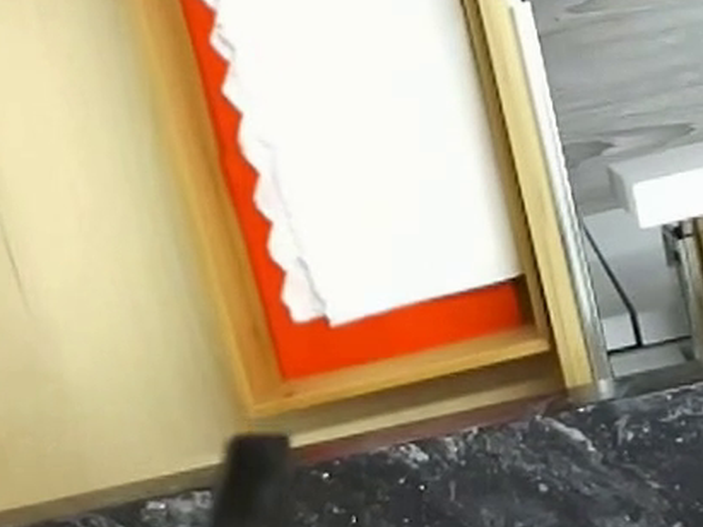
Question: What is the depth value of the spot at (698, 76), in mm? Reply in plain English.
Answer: Seen from the camera, the spot at (698, 76) lies at a depth of 1325 mm.

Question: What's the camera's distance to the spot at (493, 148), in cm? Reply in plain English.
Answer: The spot at (493, 148) lies at roughly 61 cm from the camera.

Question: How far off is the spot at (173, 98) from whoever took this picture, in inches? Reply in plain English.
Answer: The spot at (173, 98) is at a depth of 24 in.

